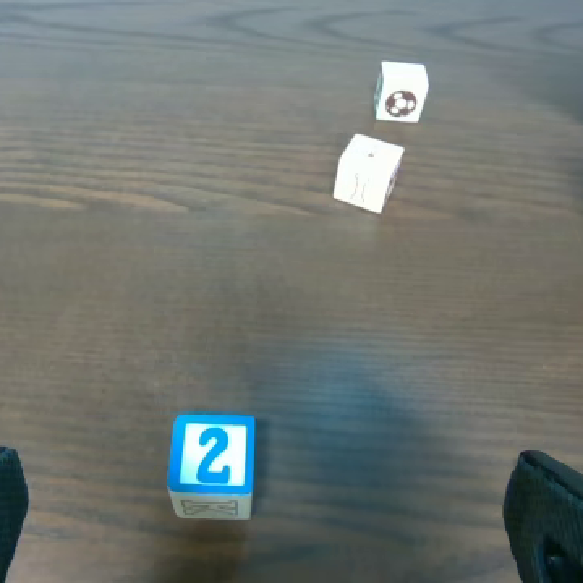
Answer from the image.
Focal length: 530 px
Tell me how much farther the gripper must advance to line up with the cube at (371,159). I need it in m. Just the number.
0.229
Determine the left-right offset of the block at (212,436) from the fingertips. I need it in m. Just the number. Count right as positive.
-0.017
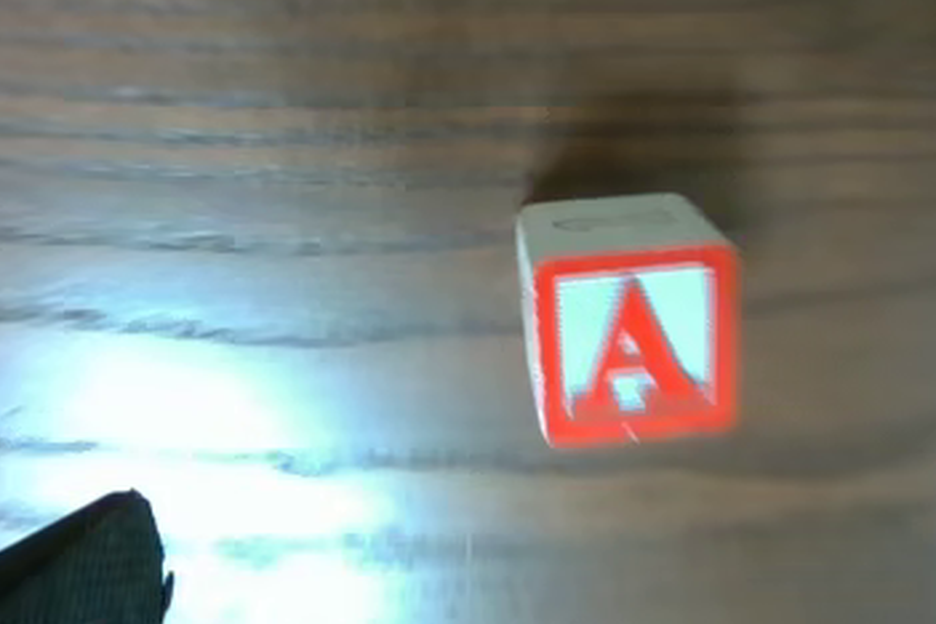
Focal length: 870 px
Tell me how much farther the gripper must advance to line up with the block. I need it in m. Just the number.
0.041
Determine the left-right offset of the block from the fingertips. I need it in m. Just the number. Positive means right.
0.008
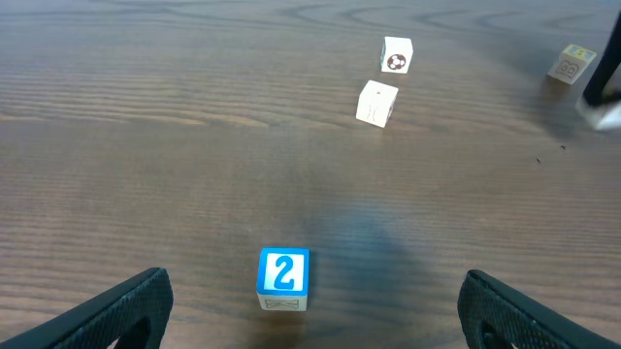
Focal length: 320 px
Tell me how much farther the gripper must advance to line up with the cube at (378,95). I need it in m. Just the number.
0.229
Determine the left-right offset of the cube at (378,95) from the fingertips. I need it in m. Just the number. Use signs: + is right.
0.063
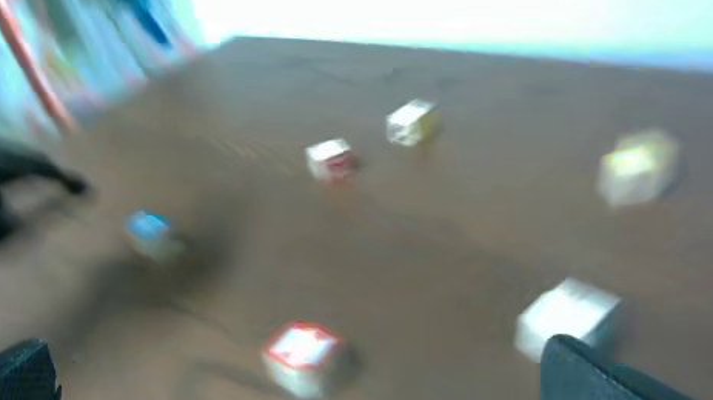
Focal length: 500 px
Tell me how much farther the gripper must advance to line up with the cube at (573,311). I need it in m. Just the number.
0.153
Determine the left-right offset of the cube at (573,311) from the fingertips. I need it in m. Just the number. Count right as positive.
0.157
